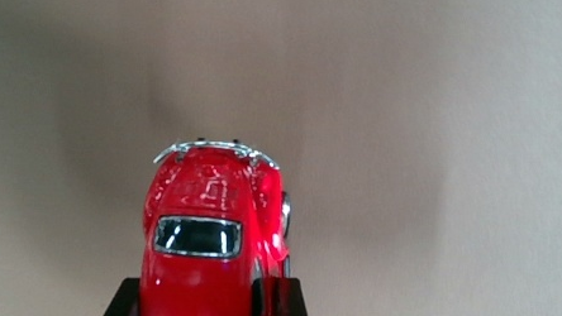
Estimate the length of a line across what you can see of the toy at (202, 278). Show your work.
Physical size ≈ 3.8 cm
Edge pixels: (140, 276), (274, 281)
Size in pixels = √((274 − 140)² + (281 − 276)²) = 134 px
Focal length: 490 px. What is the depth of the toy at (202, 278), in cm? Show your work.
Distance from the camera = focal length × physical size ÷ size in pixels = 490 × 3.8 ÷ 134 = 13.9 cm
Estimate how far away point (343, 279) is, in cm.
18.2
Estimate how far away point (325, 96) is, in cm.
16.6
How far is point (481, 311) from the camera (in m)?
0.172
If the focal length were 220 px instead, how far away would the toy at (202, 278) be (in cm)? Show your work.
Distance from the camera = focal length × physical size ÷ size in pixels = 220 × 3.8 ÷ 134 = 6.2 cm
